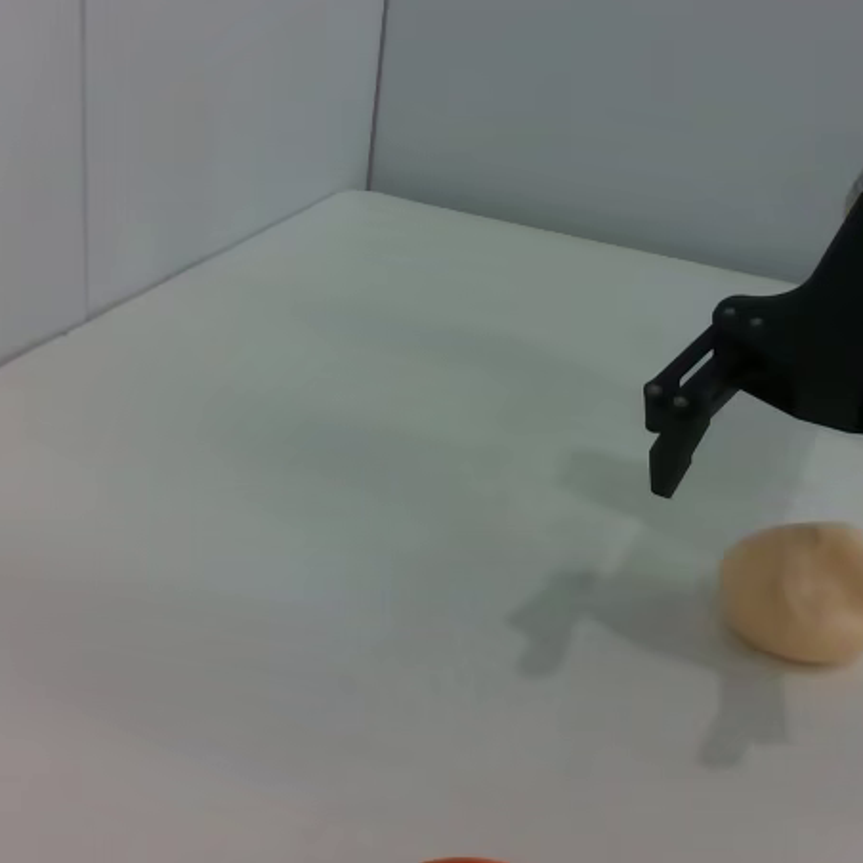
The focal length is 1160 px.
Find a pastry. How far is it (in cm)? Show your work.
Position in the image: (806, 590)
Opposite edges: (804, 524), (804, 665)
Apparent span = 665 - 524 = 141 px
True span: about 5.6 cm
Depth = focal length * true span / apparent span = 1160 * 5.6 / 141 = 46.1 cm
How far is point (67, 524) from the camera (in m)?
0.48
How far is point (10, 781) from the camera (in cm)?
35.9
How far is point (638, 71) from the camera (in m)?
0.88
